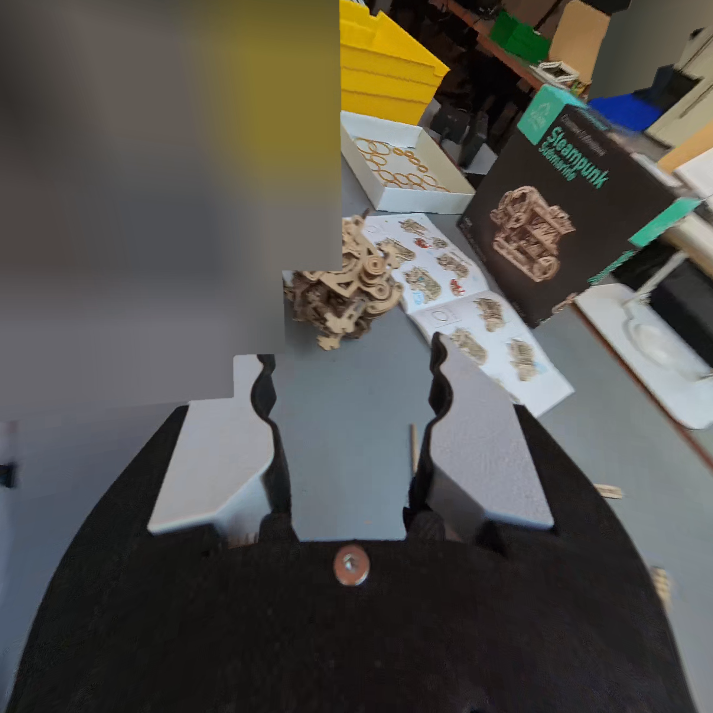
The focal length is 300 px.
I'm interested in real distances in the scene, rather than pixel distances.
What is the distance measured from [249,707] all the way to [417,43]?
777 millimetres

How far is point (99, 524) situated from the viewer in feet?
0.196

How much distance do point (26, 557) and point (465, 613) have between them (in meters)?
0.221

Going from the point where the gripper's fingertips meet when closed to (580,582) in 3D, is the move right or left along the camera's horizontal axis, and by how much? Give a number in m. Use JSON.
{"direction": "right", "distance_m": 0.040}

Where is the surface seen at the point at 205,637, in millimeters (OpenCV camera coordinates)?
(-21, 40, 43)

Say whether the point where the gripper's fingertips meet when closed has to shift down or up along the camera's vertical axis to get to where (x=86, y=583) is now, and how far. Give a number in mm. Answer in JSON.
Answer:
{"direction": "down", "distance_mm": 52}

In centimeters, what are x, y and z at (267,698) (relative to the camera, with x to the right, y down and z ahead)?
(-1.1, 4.3, 3.8)

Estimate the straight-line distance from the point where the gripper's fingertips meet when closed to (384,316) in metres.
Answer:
0.163

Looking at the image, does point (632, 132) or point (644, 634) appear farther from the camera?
point (632, 132)

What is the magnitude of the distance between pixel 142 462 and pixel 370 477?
0.572 ft

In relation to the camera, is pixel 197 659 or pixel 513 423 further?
pixel 513 423

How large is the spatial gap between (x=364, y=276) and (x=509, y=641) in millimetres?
168

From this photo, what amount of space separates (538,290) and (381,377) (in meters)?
0.227

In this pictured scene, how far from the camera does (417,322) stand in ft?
1.022

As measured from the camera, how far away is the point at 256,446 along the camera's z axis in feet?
0.250

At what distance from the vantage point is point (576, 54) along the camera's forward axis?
60.98 inches

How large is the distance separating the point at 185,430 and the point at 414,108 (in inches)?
26.04

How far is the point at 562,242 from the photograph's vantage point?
0.318 metres

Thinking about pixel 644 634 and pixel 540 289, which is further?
pixel 540 289

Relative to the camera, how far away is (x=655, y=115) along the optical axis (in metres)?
1.566

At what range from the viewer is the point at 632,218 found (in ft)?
0.861

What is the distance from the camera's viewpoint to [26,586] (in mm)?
146

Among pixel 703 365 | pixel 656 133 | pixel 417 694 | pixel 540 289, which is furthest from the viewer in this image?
pixel 656 133

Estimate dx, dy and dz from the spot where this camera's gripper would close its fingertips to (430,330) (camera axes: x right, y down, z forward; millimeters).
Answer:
(78, -14, 153)

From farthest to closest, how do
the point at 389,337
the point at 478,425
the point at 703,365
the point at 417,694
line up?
the point at 703,365, the point at 389,337, the point at 478,425, the point at 417,694

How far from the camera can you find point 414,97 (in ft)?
1.679

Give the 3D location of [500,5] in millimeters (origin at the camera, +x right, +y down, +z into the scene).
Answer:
(888, -2170, 1847)
